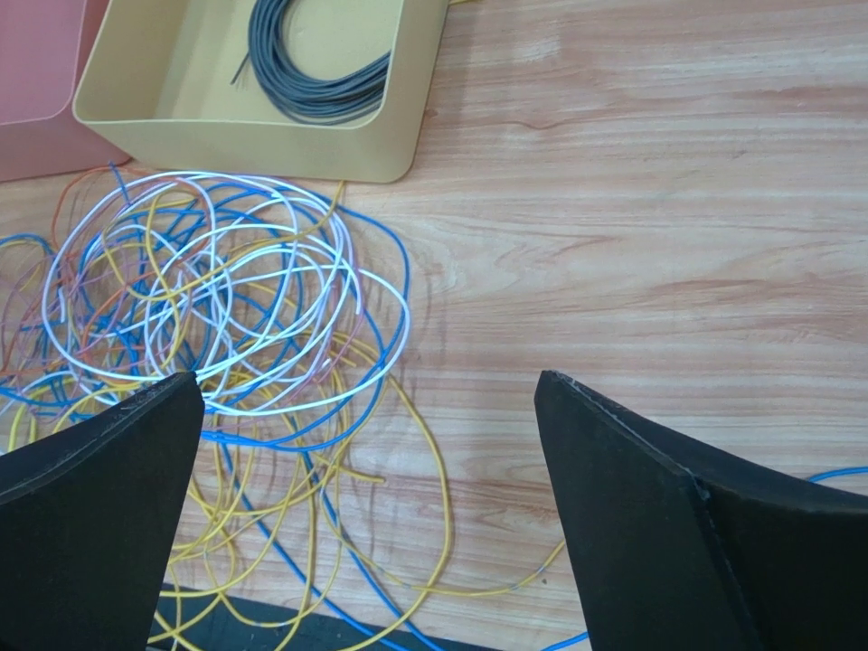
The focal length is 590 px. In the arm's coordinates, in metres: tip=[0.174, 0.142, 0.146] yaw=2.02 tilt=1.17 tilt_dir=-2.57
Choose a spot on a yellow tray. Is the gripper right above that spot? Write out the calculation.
Yellow tray: pixel (161, 102)
Where the gripper would land: (452, 432)
Offset right in the picture ≈ -0.177 m
Offset up in the picture ≈ 0.212 m
Picture right, in the arm's axes = (cos(yaw), sin(yaw)) = (cos(2.02), sin(2.02)) = (-0.434, 0.901)
Picture up, in the arm's axes = (-sin(yaw), cos(yaw)) = (-0.901, -0.434)
Move = offset right × picture right + offset up × picture up = -0.177 × (-0.434, 0.901) + 0.212 × (-0.901, -0.434) = (-0.114, -0.251) m
New position = tip + move = (0.174, 0.142) + (-0.114, -0.251) = (0.060, -0.109) m
Distance to move = √((-0.114)² + (-0.251)²) = 0.276 m
Lined up (within 0.02 m)? 0.276 ≥ 0.02, so no
